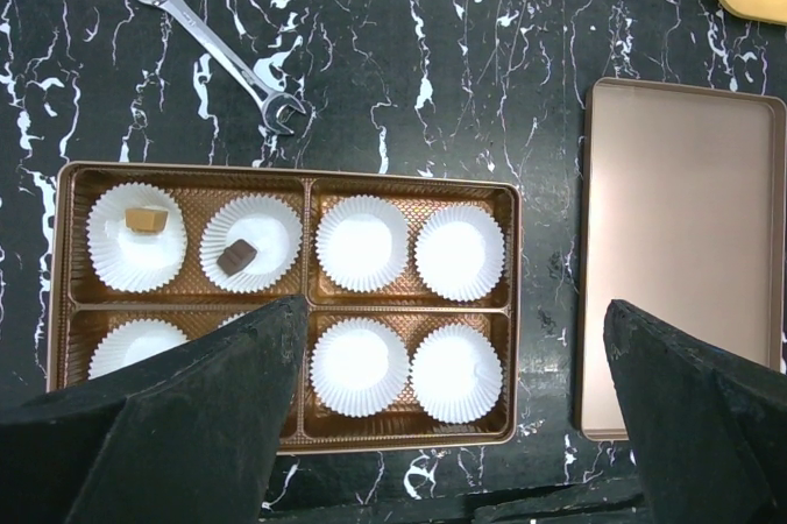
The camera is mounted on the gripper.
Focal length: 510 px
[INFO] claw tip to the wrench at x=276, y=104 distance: 326 mm
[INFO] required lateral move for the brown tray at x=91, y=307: left
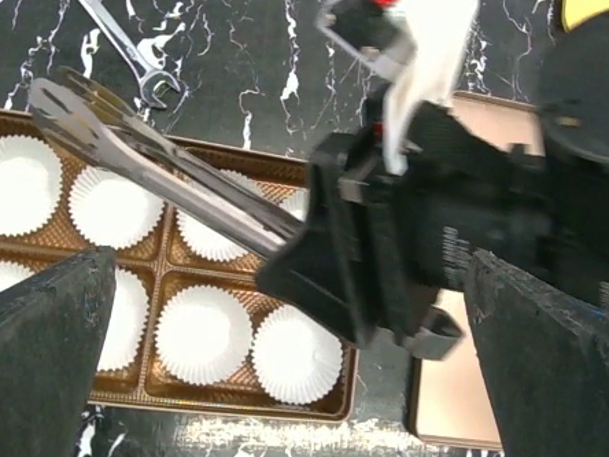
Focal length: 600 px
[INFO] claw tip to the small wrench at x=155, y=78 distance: 404 mm
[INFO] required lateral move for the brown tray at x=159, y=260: left
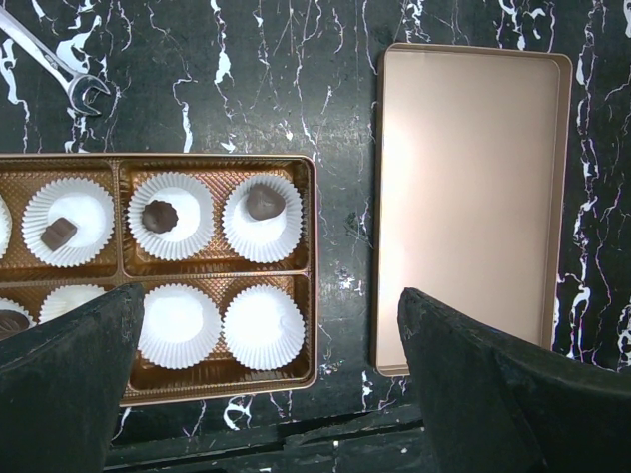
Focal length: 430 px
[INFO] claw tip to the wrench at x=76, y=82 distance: 312 mm
